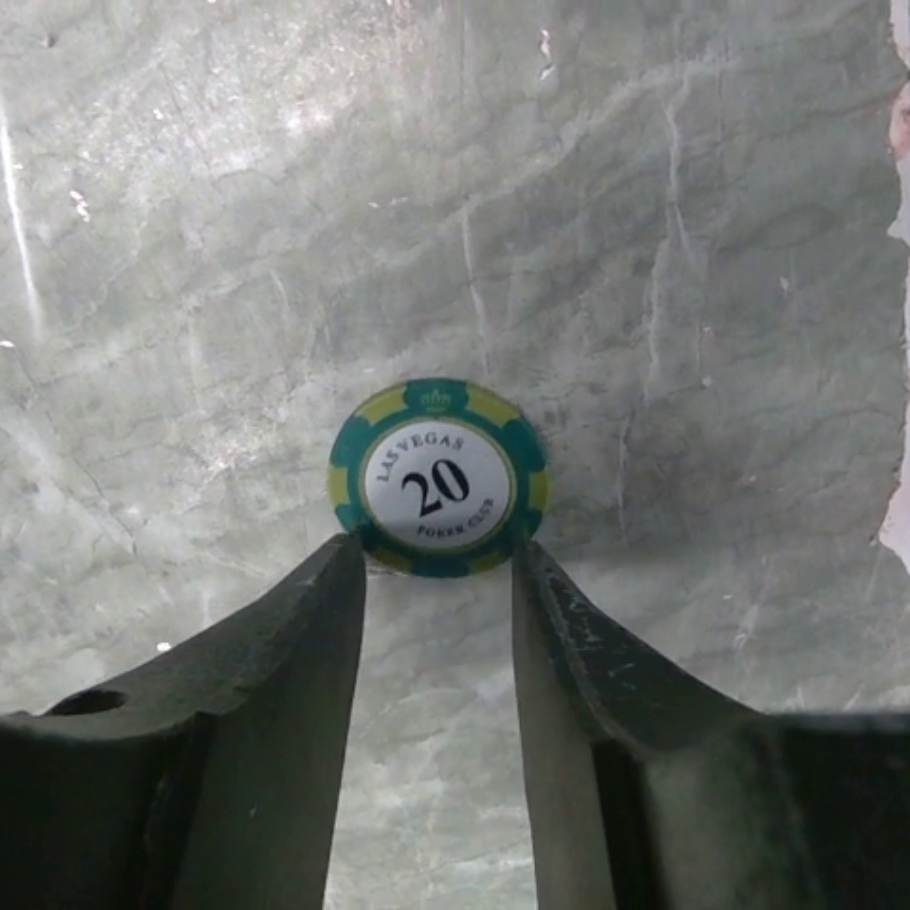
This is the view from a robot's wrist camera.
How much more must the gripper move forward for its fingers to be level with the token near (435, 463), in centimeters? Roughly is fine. It's 1 centimeter.
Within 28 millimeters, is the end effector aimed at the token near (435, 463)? Yes.
